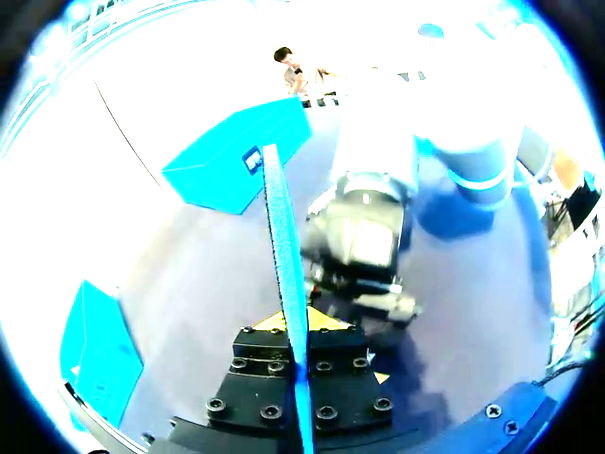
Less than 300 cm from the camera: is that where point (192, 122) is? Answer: yes
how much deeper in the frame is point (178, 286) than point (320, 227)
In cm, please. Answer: 19.3 cm
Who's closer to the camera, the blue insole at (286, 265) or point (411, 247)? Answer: the blue insole at (286, 265)
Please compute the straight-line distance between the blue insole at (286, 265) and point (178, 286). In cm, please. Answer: 38.5 cm
